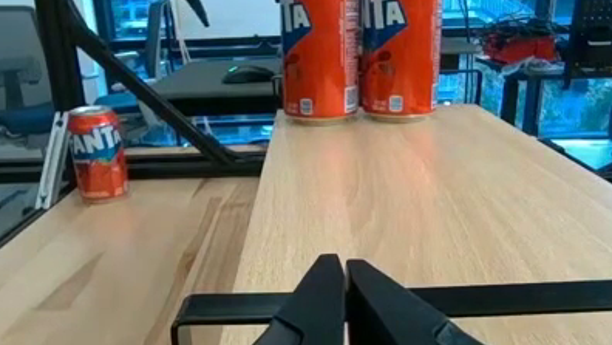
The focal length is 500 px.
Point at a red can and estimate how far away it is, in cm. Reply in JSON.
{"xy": [96, 144], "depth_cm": 67.1}
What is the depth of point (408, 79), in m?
0.407
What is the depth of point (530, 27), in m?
2.028
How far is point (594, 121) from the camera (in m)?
3.638
